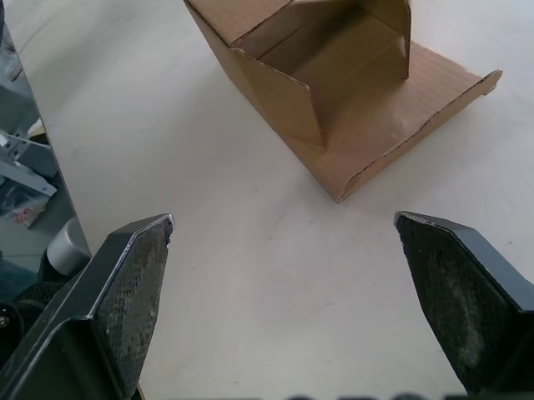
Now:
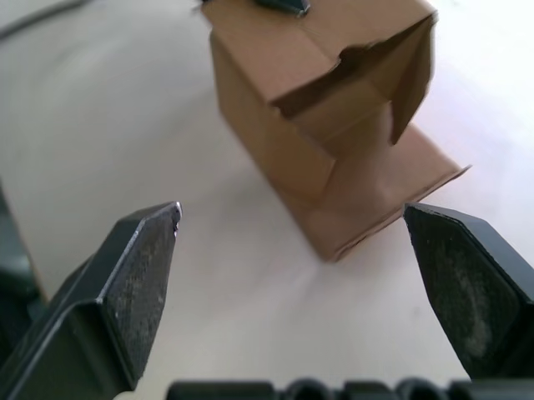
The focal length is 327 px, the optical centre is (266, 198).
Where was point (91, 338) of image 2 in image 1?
on the gripper
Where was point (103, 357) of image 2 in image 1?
on the gripper
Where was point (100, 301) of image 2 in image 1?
on the gripper
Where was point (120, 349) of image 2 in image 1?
on the gripper
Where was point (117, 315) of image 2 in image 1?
on the gripper
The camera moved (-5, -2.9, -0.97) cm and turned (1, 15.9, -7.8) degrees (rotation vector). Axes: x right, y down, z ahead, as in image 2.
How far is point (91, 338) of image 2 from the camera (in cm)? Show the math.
Same point in image 1: it moves with the camera, so can't triangulate
Depth by eye: about 5.8 cm
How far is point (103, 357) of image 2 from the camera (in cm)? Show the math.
Same point in image 1: it moves with the camera, so can't triangulate
Depth by eye: about 6.0 cm
